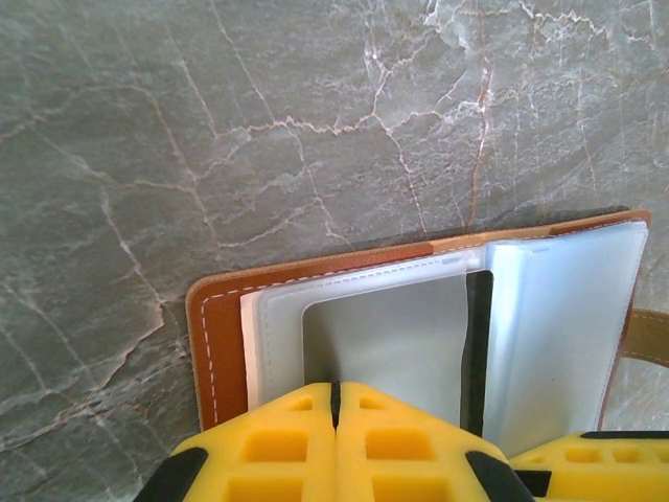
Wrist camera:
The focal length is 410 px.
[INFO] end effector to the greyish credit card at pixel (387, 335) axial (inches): 0.5
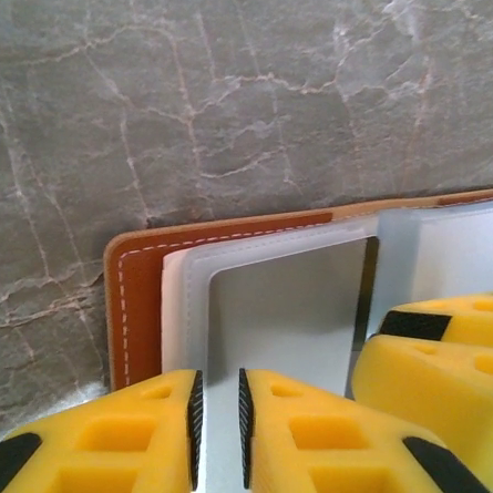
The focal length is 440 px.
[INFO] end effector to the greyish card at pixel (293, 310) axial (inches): 0.8
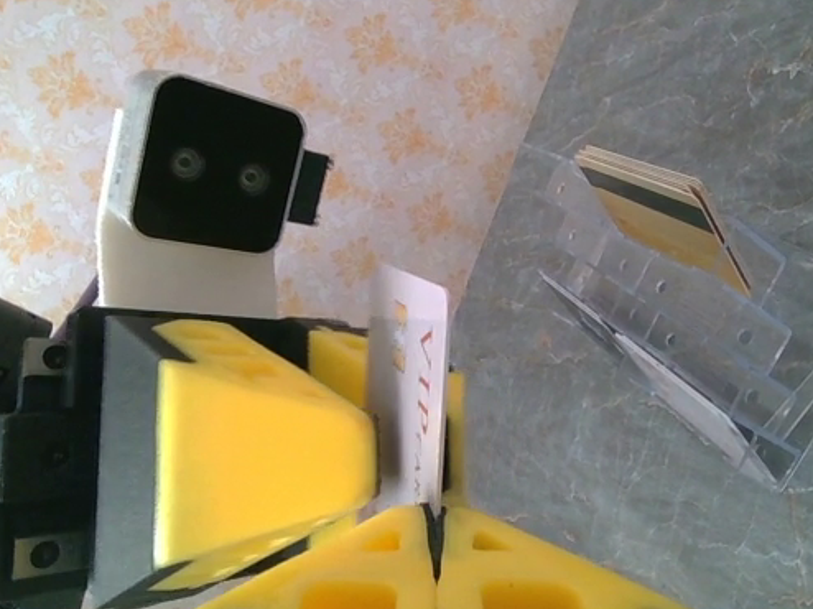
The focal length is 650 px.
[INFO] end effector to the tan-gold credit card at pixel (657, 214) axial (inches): 7.3
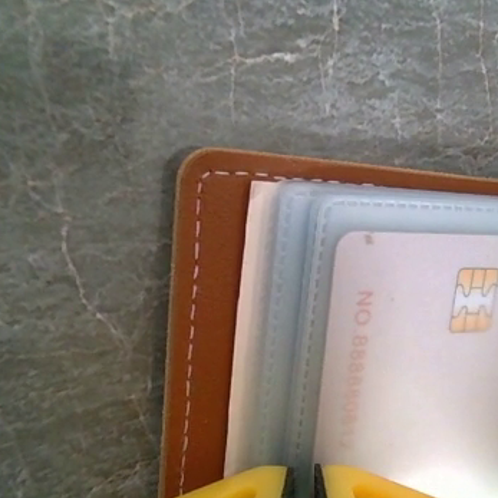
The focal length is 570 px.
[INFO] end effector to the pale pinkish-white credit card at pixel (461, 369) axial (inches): 0.5
